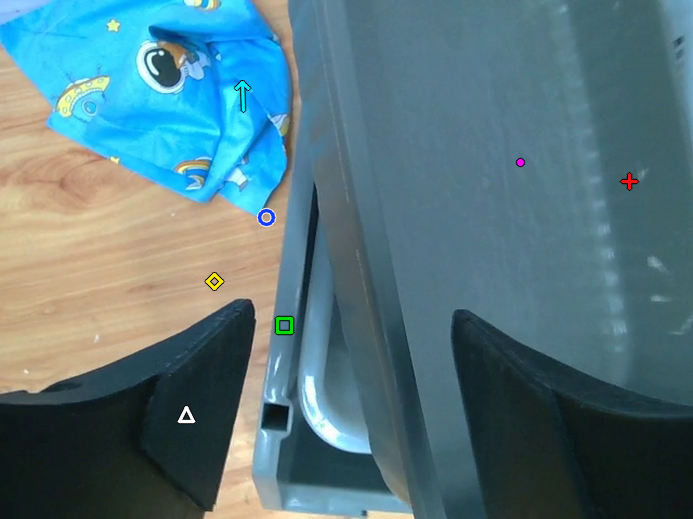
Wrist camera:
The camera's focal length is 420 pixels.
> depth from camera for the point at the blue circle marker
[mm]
377 mm
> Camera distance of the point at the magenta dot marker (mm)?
266 mm
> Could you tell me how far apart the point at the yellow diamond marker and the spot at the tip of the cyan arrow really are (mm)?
176 mm
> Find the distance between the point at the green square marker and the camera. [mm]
209 mm
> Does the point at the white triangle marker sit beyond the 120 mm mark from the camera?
nope
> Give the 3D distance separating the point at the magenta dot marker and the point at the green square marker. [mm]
178 mm
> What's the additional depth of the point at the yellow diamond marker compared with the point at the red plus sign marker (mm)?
82 mm
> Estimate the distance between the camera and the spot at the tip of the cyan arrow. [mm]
367 mm
